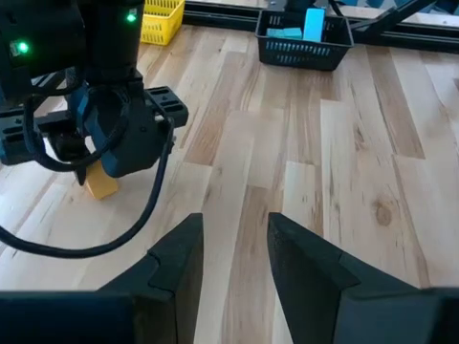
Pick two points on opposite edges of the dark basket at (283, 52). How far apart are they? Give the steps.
Real span ≈ 14.7 cm
Edges: (257, 36), (352, 45)
Span in pixels = √((352 - 257)² + (45 - 36)²) = 95 px
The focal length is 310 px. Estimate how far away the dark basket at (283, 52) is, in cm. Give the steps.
Depth = focal length × real span / span in pixels = 310 × 14.7 / 95 = 48.0 cm
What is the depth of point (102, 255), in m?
0.299
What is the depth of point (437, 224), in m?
0.329
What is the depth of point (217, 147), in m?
0.399
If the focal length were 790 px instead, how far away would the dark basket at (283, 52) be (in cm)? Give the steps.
Depth = focal length × real span / span in pixels = 790 × 14.7 / 95 = 122.2 cm
